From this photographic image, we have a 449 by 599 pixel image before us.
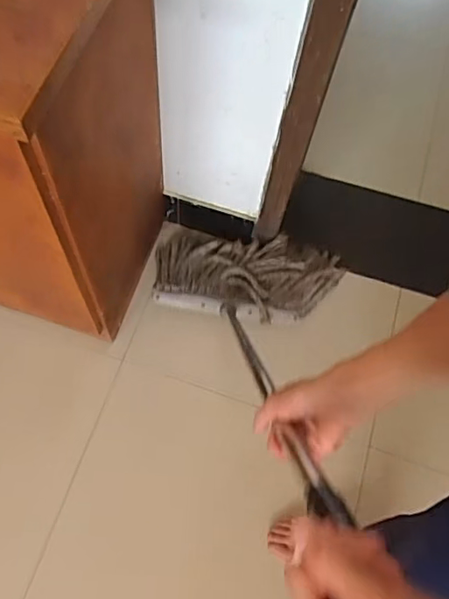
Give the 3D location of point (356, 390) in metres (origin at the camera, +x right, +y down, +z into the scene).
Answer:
(0.115, 0.079, 0.499)

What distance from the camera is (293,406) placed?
0.53 m

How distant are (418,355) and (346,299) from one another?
1092mm

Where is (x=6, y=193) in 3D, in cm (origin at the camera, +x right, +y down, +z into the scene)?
(-31.1, -15.2, 73.5)

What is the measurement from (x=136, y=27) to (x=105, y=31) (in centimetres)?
14.3

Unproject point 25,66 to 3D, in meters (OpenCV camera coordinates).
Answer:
(-0.219, -0.256, 0.566)

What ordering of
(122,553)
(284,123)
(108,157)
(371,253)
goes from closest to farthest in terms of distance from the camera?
(108,157)
(284,123)
(122,553)
(371,253)

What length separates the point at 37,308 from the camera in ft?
4.02

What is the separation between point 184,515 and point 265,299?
554mm

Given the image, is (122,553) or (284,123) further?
(122,553)

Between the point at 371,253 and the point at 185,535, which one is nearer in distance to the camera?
the point at 185,535

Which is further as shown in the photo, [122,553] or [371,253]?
[371,253]

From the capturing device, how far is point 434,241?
1.83 meters

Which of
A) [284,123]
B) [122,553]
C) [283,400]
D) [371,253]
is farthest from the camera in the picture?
[371,253]

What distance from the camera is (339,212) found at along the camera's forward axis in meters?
1.77

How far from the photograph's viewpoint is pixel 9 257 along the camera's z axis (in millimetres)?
976

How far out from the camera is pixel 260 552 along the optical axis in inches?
50.51

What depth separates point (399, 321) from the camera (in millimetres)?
1559

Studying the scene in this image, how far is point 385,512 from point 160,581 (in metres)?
0.53

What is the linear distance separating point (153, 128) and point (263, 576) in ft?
3.42

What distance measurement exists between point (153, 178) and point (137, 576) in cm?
91.2

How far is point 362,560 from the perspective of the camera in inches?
12.08

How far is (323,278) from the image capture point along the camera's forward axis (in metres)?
1.49
